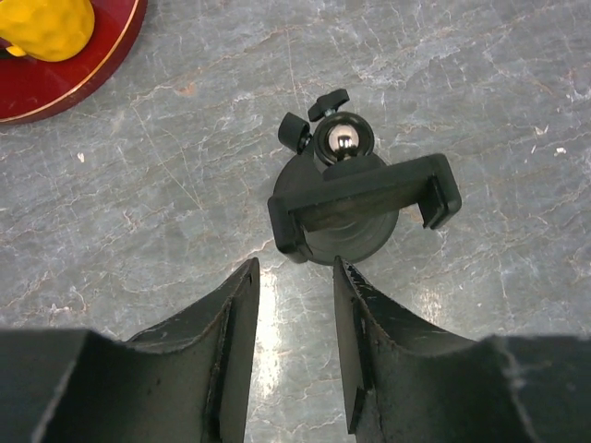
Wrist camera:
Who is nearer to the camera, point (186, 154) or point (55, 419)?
point (55, 419)
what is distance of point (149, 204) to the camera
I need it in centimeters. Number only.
34.7
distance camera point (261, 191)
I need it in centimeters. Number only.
33.9
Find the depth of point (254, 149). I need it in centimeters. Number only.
34.4
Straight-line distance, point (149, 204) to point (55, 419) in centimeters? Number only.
34.1
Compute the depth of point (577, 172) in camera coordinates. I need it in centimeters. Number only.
31.6
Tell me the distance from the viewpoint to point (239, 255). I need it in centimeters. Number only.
33.4
